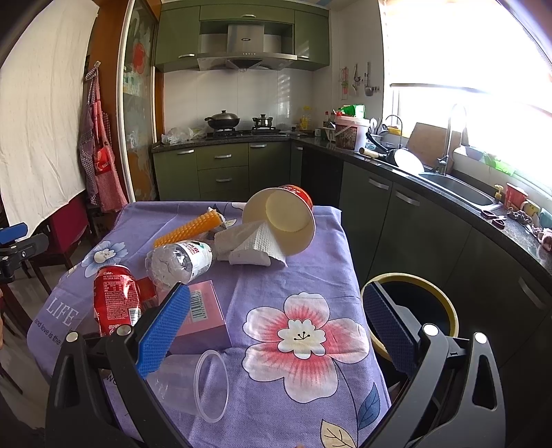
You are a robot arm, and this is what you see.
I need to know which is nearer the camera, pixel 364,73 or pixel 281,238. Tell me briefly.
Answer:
Pixel 281,238, by the look of it.
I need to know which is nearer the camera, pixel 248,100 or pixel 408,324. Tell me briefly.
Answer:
Pixel 408,324, by the look of it.
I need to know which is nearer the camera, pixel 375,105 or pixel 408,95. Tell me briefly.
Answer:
Pixel 408,95, by the look of it.
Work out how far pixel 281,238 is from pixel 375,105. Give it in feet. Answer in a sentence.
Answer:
My estimate is 5.4 feet.
